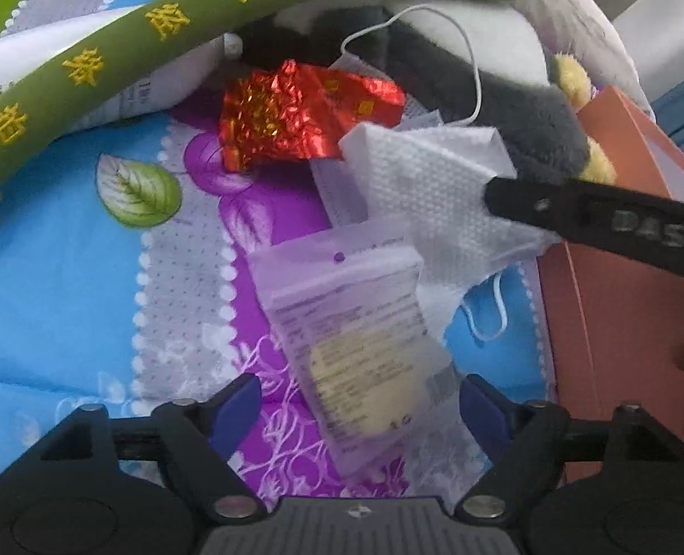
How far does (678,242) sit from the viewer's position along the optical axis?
0.277ft

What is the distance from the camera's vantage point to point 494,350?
0.233 meters

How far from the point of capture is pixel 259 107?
0.638 ft

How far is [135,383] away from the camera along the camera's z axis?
0.147 metres

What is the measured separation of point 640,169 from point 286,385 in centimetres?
25.0

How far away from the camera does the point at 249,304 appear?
0.595 feet

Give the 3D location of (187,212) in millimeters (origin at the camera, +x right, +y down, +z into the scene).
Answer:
(-71, -30, 183)

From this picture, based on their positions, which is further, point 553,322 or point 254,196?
point 553,322

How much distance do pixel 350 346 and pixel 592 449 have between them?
109 mm

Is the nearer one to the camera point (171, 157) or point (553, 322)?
point (171, 157)

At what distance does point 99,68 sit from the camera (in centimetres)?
12.6

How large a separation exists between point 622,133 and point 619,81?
0.485 m

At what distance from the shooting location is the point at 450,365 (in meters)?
0.178

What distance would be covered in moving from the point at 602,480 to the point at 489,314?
0.629 ft

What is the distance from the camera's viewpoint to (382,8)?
190 mm

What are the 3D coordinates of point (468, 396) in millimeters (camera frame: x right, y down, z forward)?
(41, 39, 128)

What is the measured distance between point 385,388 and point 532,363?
0.121m

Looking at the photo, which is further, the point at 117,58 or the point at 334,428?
the point at 334,428

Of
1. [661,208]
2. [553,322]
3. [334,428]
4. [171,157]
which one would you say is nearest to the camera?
[661,208]

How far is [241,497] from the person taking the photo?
0.063 m

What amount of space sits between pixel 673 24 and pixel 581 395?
6.776ft

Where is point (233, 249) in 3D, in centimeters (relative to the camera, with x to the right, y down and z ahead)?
(-4.9, -1.3, 18.7)

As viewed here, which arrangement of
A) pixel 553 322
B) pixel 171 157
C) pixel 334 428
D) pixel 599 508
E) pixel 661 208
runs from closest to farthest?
pixel 599 508, pixel 661 208, pixel 334 428, pixel 171 157, pixel 553 322
